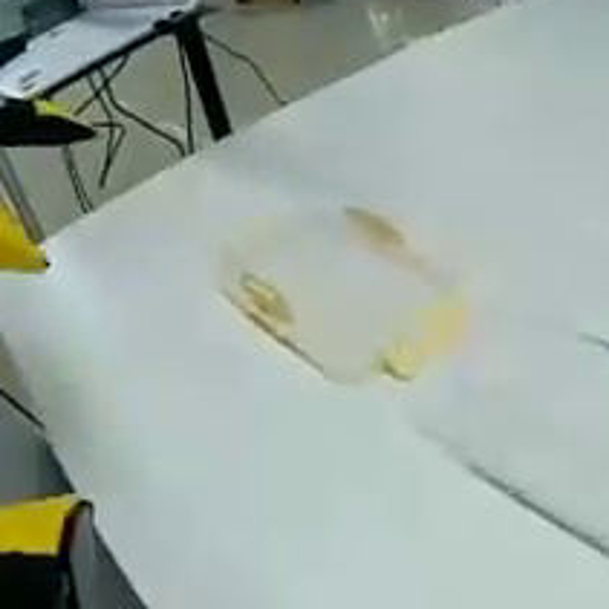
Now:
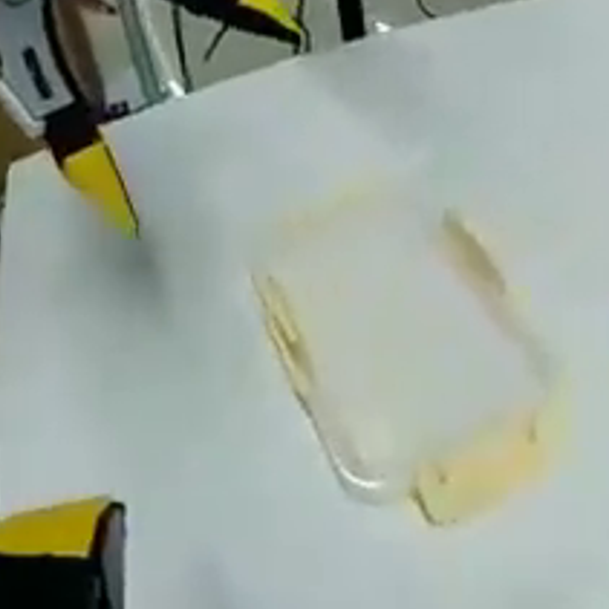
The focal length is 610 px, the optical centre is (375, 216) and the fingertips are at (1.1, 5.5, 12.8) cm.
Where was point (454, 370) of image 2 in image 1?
[382, 296]
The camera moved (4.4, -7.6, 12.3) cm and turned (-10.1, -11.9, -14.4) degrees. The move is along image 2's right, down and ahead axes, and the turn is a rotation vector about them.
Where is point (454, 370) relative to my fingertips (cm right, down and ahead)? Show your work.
In image 1: (382, 296)
Lens distortion: small
Corrected for the turn = (382, 296) rotated by (10.1, 11.9, 14.4) degrees = (502, 205)
Disparity in y = 205 - 370 = -165 px
Pixels from centre = 205 - 216 = -11 px
Depth = (focal length * move down - pixels from centre * move ahead) / disparity = (610 * (-7.6) - (-11) * 12.3) / (-165) = (-4636 - (-135.3)) / (-165) = -4500.7 / (-165) = 27.3 cm
Right of the camera ≈ 3.7 cm
Down from the camera ≈ 7.1 cm
From the fingertips = (right, down, depth) - fingertips = (3.7, 7.1, 27.3) - (1.1, 5.5, 12.8) = (2.6, 1.6, 14.5) cm
Would the fingertips close on that exact spot? no
